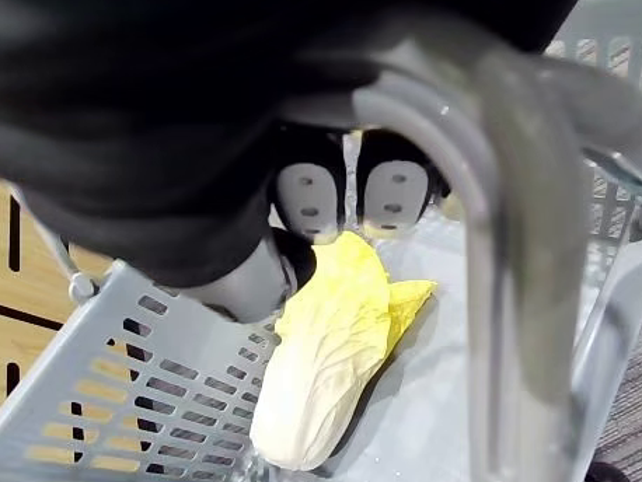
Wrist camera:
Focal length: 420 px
Query: 14 cm: is the spot at pixel (569, 262) farther than that from the camera?
Result: no
Query: 50 cm: is the spot at pixel (282, 474) farther than that from the camera?
Result: no
Query: 3.3 cm: is the spot at pixel (331, 111) farther than that from the camera?
Result: yes
Query: 55 cm: is the spot at pixel (38, 404) farther than that from the camera?
Result: no
Query: 19 cm: is the spot at pixel (499, 474) farther than that from the camera?
Result: no
